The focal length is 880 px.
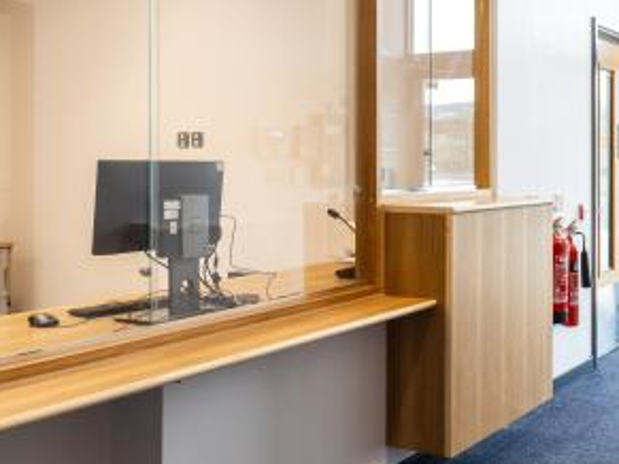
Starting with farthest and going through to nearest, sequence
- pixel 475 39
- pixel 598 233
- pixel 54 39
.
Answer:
pixel 598 233, pixel 475 39, pixel 54 39

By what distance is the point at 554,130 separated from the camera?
4.62 metres

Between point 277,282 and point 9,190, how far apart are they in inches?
37.9

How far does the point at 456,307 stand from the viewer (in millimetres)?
3217

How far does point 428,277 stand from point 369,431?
2.06 feet

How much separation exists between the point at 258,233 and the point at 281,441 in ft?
2.40

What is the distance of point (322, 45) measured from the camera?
3.34m

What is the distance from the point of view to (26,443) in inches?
94.2

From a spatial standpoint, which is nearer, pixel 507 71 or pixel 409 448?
pixel 409 448

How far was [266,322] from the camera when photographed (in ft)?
9.49

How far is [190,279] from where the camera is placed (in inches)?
112

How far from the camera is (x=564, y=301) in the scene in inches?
177

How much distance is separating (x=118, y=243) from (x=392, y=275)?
1059 millimetres

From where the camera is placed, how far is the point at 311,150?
3.32 meters

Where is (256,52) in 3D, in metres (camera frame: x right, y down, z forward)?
(-0.20, -0.71, 3.46)

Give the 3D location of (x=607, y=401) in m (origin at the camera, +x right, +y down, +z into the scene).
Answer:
(1.58, 0.89, 4.56)

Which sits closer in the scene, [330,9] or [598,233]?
[330,9]

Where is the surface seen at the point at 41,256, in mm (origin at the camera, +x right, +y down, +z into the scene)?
(-806, 67, 2793)

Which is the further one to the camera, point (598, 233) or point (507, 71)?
point (598, 233)

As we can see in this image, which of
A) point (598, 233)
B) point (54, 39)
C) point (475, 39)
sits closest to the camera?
point (54, 39)

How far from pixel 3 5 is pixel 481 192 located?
2171 mm

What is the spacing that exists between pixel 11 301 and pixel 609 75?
4.29 metres

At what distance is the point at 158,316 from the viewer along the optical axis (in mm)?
2689
